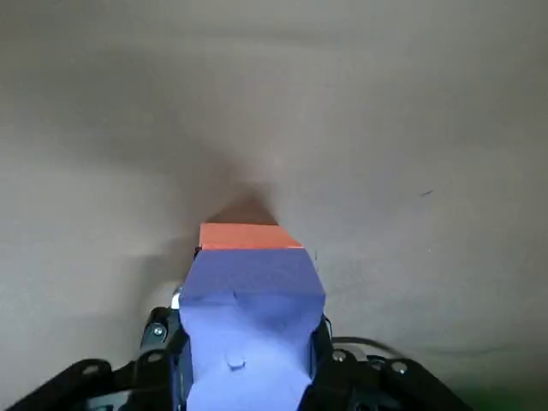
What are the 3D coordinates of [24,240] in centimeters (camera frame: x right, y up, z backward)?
(-17.4, -2.3, -22.8)

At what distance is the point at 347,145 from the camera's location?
250 millimetres

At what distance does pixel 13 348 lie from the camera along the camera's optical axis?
0.798 feet

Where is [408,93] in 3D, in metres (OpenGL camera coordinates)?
(0.100, 0.086, -0.249)

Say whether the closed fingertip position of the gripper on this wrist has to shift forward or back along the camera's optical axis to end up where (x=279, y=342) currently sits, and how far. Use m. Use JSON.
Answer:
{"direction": "back", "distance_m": 0.027}

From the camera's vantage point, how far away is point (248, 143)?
0.239 meters

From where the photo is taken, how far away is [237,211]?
248mm

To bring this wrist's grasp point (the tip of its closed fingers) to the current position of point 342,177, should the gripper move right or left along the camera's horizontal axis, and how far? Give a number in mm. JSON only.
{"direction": "right", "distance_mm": 61}

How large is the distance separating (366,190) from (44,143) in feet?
0.753

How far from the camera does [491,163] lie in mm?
272

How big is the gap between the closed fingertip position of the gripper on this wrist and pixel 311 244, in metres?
0.115

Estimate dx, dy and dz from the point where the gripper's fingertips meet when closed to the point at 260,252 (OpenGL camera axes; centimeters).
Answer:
(0.1, 3.2, -1.1)

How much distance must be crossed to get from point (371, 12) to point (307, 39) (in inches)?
1.97

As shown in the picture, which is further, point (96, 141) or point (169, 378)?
point (96, 141)

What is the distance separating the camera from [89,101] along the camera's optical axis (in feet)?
0.712

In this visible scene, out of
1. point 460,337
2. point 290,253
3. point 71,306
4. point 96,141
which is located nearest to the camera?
point 290,253

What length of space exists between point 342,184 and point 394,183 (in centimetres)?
4.3

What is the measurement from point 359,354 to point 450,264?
0.366ft

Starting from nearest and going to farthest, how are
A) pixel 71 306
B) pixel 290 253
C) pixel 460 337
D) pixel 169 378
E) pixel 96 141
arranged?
pixel 169 378 → pixel 290 253 → pixel 96 141 → pixel 71 306 → pixel 460 337

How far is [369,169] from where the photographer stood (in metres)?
0.257

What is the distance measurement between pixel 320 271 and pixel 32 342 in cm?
22.3

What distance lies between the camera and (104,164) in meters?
0.226

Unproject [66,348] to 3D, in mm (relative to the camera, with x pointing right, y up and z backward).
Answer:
(-158, -108, -249)

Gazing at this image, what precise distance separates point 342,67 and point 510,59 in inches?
5.38

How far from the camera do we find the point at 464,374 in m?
0.314

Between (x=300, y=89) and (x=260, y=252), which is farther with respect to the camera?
(x=300, y=89)

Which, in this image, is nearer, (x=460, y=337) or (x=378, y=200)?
(x=378, y=200)
